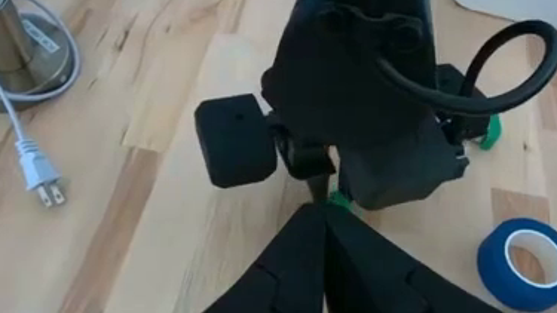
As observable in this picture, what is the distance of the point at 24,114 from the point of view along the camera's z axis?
0.397m

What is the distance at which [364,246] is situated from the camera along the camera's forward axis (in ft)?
0.268

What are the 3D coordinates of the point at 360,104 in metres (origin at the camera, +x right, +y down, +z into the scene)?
(0.031, -0.020, 0.183)

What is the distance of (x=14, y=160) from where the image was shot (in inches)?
14.69

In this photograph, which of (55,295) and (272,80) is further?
(55,295)

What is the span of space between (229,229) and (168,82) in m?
0.153

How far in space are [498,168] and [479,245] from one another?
0.255 ft

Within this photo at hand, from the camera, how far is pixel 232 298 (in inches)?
2.54

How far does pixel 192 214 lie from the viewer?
0.359 metres

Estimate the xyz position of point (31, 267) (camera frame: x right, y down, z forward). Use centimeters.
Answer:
(-16.8, 7.6, 32.9)

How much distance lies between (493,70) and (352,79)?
34.9cm

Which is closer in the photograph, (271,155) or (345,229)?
(345,229)

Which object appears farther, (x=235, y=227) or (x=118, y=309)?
(x=235, y=227)

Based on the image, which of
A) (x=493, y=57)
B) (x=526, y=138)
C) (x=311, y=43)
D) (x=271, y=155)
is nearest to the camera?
(x=311, y=43)

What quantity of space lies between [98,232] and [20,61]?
16.6cm

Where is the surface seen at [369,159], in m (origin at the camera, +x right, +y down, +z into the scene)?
(0.043, 0.001, 0.227)

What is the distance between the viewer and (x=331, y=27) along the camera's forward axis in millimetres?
164

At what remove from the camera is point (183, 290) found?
32.8cm

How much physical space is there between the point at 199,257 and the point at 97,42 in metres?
0.238

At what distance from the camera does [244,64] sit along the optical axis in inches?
17.60

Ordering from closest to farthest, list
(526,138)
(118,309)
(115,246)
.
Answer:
(118,309) → (115,246) → (526,138)

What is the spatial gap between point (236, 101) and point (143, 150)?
125mm

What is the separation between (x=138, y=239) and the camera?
34.6cm
